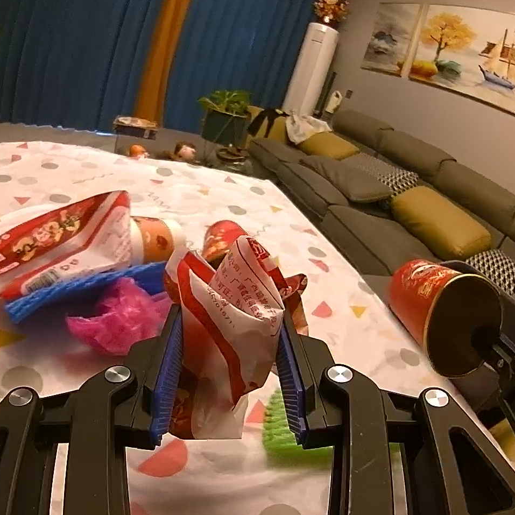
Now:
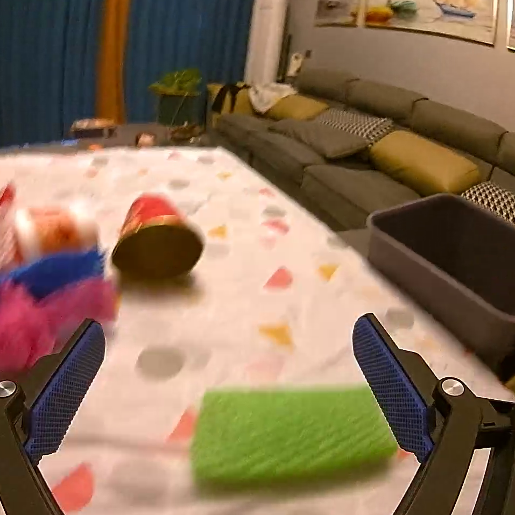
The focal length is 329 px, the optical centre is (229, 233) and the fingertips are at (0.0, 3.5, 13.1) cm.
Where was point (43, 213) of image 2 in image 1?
[145, 222]
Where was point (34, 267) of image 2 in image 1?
[149, 269]
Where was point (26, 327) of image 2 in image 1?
[143, 320]
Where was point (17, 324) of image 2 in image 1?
[136, 316]
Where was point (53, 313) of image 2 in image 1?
[157, 310]
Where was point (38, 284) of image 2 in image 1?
[150, 284]
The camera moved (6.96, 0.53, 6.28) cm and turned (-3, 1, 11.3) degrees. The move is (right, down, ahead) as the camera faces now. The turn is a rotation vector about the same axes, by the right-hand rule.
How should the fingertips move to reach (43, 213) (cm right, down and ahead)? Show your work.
Match in image 1: (145, 222)
Lens distortion: too large to triangulate
Depth ≈ 25.0 cm
Right of the camera ≈ -15.9 cm
Down from the camera ≈ -1.7 cm
Offset = (right, down, depth) − fingertips = (-15.9, -1.7, 25.0) − (0.0, 3.5, 13.1) = (-15.9, -5.2, 11.9) cm
Between the fingers? no
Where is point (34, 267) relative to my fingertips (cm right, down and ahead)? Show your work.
Match in image 1: (149, 269)
Lens distortion: too large to triangulate
Depth ≈ 19.4 cm
Right of the camera ≈ -13.2 cm
Down from the camera ≈ 2.3 cm
Offset = (right, down, depth) − fingertips = (-13.2, 2.3, 19.4) − (0.0, 3.5, 13.1) = (-13.2, -1.2, 6.3) cm
Between the fingers? no
